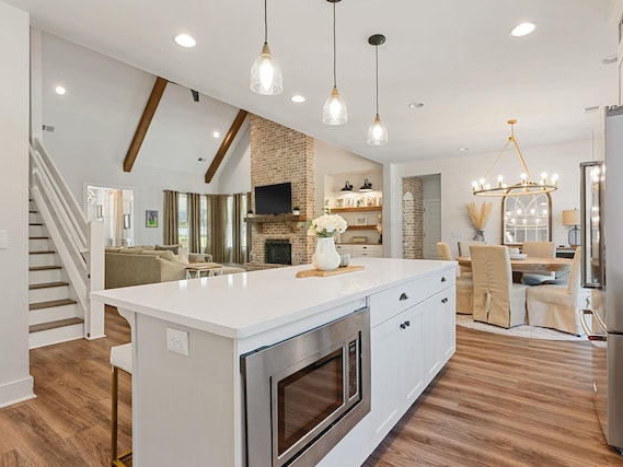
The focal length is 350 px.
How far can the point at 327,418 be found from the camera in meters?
1.39

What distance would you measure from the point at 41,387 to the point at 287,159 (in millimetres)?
6907

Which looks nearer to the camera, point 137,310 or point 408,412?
point 137,310

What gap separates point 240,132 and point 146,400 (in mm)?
10417

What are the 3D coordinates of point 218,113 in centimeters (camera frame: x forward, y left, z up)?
(958, 251, 326)

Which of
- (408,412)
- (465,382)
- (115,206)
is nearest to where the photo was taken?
(408,412)

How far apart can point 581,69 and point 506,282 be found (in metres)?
2.29

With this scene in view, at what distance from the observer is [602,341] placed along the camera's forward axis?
6.49 feet

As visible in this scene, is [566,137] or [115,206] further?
[115,206]

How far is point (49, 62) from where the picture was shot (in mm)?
6758

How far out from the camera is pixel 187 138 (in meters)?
9.85

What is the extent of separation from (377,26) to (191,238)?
9.38 m

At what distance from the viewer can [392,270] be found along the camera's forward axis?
238 cm

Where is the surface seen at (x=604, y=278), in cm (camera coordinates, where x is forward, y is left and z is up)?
(182, -154, -24)

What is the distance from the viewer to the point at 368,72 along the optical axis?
343cm

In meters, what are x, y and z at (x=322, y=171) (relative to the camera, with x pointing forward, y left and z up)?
(9.51, -0.30, 1.69)

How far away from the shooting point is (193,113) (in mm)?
9244

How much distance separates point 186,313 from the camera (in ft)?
3.88

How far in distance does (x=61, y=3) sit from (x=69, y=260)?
8.66ft

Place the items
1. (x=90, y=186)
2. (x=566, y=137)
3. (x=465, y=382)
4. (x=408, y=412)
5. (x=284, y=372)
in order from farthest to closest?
(x=90, y=186) > (x=566, y=137) > (x=465, y=382) > (x=408, y=412) > (x=284, y=372)

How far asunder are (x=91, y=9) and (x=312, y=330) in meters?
2.74

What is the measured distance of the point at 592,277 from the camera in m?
2.02

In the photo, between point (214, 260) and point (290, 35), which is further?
point (214, 260)
